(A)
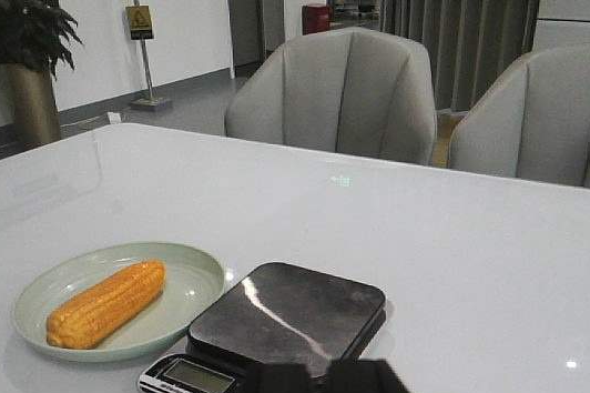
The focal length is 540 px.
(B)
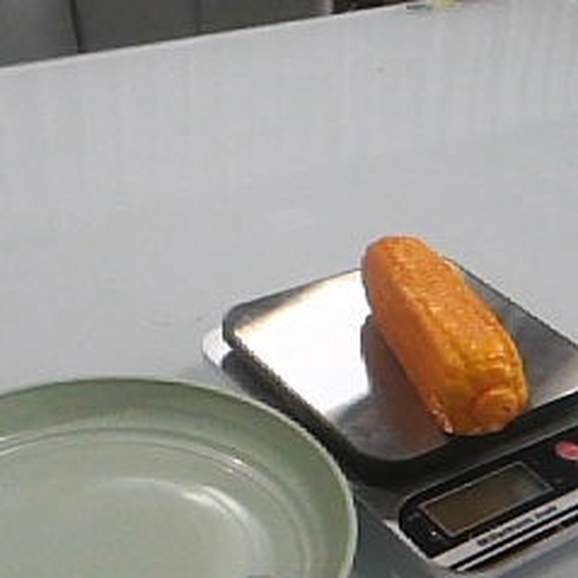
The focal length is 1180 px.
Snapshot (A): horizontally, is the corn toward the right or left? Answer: left
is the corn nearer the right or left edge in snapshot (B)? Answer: right
